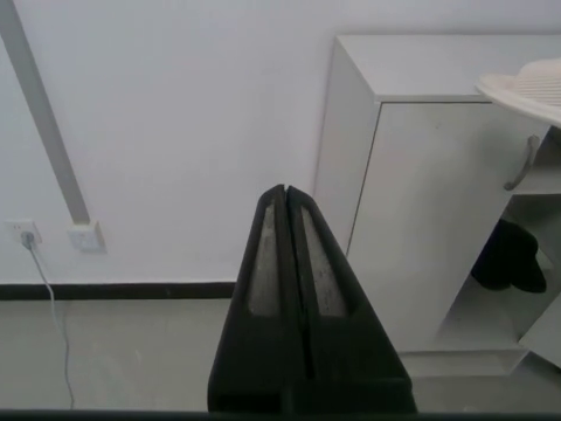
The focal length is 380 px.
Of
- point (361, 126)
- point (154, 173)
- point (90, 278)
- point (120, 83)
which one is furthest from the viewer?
point (90, 278)

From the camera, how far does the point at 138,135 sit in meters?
0.788

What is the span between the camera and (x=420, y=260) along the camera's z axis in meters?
0.693

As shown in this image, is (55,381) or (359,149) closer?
(359,149)

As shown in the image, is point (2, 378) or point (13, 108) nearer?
point (13, 108)

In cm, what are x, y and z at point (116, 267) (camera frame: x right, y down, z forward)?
(-45.9, 15.8, 103.4)

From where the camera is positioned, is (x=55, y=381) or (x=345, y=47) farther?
(x=55, y=381)

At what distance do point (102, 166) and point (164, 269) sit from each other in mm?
356

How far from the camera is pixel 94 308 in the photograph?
108.5 cm

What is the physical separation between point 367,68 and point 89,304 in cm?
99.7

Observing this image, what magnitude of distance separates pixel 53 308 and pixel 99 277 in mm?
178

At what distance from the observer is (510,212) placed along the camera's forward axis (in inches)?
38.87

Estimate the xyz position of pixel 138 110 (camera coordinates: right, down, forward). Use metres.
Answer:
(-0.287, -0.201, 0.755)

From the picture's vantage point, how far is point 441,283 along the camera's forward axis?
0.749 m

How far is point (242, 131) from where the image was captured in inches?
31.83

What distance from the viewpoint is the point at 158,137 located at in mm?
797

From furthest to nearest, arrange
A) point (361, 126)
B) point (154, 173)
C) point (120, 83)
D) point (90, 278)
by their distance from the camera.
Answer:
point (90, 278)
point (154, 173)
point (120, 83)
point (361, 126)

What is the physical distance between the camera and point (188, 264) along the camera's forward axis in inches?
41.40

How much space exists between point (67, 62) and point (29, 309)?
2.502 ft

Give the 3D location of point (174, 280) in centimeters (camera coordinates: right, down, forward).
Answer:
(-30.7, 20.1, 108.4)

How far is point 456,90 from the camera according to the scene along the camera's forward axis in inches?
19.48

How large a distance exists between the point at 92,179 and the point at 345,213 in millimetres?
576

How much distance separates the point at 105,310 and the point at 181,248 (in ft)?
1.048
